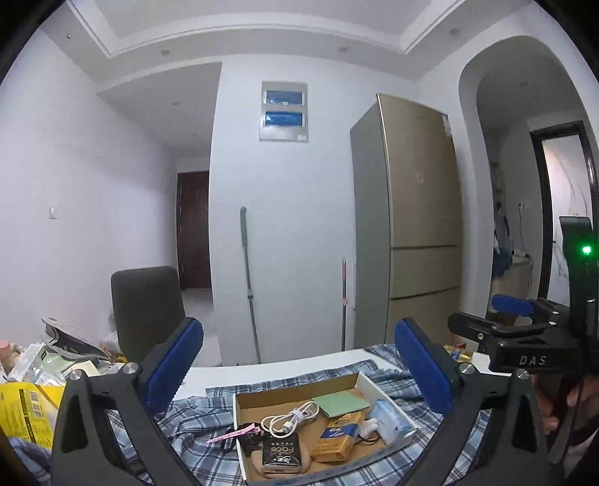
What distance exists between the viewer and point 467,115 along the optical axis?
1.119 metres

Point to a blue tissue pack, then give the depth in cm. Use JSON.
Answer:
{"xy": [389, 420], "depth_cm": 24.8}

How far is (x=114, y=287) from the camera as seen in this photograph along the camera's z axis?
2.488 feet

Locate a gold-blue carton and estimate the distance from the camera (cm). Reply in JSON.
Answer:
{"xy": [335, 439], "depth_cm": 23.3}

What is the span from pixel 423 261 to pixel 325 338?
866 millimetres

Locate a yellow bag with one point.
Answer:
(26, 411)

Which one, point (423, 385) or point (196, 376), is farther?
point (196, 376)

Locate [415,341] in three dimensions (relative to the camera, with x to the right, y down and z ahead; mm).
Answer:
(52, 40, 88)

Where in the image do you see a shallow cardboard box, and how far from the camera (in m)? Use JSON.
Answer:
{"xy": [295, 390], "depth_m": 0.356}

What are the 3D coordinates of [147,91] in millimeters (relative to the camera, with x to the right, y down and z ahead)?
(-1427, -1511, 1391)

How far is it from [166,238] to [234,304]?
8.540 feet

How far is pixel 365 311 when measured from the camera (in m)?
1.374

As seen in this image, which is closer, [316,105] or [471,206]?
[471,206]

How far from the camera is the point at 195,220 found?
12.223ft

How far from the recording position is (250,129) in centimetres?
134.4

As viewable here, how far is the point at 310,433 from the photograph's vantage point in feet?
0.909

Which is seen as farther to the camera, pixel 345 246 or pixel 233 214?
pixel 345 246

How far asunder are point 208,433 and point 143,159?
10.391ft

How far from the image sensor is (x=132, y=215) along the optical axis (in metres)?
2.189

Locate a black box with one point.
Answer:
(280,454)

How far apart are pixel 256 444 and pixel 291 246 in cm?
126.2

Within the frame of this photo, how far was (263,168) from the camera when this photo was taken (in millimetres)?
1384

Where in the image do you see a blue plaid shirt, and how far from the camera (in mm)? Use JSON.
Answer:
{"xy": [194, 422], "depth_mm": 262}
